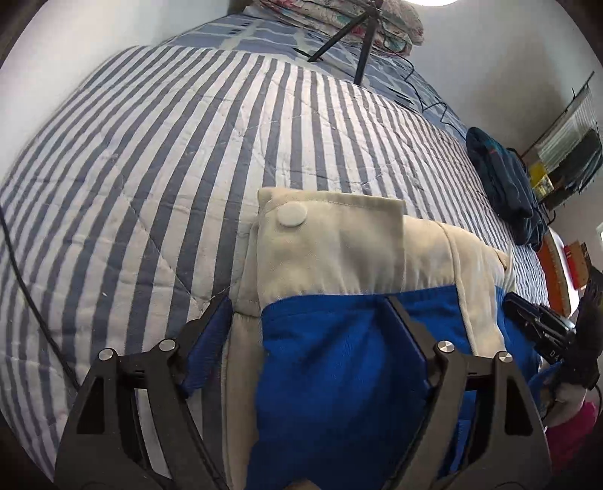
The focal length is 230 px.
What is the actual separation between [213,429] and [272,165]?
191 millimetres

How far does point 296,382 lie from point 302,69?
0.41 m

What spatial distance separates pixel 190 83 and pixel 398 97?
479 mm

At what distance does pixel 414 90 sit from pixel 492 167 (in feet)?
1.49

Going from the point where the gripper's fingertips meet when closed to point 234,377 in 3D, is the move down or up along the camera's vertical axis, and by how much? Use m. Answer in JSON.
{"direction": "down", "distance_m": 0.038}

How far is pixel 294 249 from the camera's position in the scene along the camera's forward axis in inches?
4.36

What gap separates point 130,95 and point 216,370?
0.28 m

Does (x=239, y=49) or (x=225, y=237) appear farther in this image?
(x=239, y=49)

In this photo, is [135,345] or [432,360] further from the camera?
[135,345]

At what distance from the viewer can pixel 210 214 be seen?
0.471 ft

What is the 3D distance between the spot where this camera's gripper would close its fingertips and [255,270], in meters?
0.03

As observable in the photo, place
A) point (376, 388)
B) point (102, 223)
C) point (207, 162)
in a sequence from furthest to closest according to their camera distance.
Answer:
point (207, 162) > point (102, 223) > point (376, 388)

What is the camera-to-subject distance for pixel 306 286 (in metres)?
0.11

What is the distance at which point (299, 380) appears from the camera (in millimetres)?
86

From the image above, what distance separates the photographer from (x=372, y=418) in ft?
0.27

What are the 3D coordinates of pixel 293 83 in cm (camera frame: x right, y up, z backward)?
(-1.2, 22.3, -27.6)

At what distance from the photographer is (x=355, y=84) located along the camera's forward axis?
37.1cm

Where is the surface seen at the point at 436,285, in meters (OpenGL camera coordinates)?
(0.080, -0.027, -0.120)

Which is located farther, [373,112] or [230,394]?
[373,112]

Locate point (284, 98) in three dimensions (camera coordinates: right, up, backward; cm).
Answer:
(-2.0, 17.3, -24.6)

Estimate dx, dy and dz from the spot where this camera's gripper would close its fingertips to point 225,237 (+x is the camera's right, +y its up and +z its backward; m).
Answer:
(-0.047, 0.036, -0.010)

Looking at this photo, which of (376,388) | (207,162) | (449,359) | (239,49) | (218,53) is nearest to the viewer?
(449,359)

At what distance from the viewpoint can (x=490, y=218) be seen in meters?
0.33

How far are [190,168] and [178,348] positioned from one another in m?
0.13

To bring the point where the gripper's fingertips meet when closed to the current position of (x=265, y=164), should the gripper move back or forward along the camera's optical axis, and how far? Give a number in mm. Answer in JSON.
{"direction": "forward", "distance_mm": 51}

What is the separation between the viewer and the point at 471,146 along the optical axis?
0.41 meters

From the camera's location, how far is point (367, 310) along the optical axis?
0.11 meters
